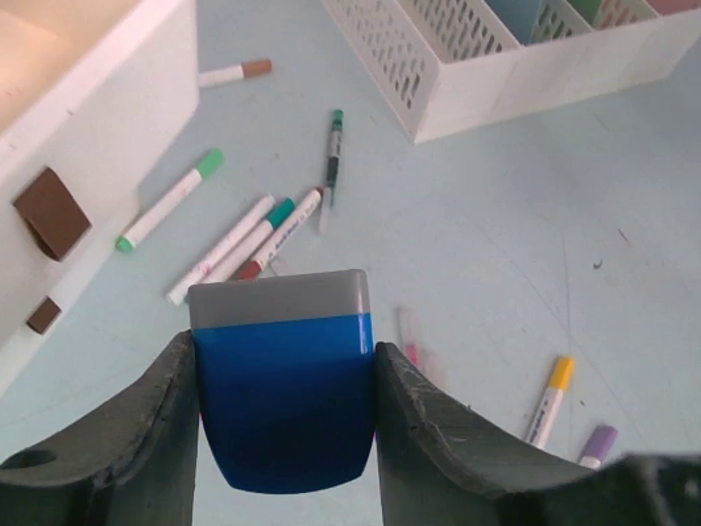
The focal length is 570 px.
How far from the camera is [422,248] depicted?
0.482 meters

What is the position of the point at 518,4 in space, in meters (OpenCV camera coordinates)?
(0.146, -0.227, 0.517)

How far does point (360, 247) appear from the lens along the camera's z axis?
1.546 ft

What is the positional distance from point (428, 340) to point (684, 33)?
424 mm

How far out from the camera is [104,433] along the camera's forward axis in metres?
0.084

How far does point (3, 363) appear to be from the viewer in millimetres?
348

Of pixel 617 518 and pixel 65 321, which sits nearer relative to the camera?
pixel 617 518

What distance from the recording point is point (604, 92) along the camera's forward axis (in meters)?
0.623

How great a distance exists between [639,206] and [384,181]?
0.243m

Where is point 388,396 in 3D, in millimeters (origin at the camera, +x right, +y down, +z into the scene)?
(7, 26, 112)

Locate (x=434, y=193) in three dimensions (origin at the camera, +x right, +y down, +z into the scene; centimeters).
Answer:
(7.3, -6.2, 51.5)

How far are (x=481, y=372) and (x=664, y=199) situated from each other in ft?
0.902

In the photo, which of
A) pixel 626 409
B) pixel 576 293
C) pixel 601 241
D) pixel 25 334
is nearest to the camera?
pixel 25 334

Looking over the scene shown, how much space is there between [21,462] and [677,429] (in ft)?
1.571

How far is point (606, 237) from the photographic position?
0.524 m

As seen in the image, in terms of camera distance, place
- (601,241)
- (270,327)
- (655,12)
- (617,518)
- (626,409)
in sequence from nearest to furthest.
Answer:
(617,518) < (270,327) < (626,409) < (601,241) < (655,12)

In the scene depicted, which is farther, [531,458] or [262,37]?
[262,37]

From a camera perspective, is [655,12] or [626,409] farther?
[655,12]

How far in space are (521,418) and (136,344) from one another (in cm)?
28.5

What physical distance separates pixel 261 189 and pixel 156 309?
0.458 feet

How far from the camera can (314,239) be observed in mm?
467

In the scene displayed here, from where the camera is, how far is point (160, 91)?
0.265 metres

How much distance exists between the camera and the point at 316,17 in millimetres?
609
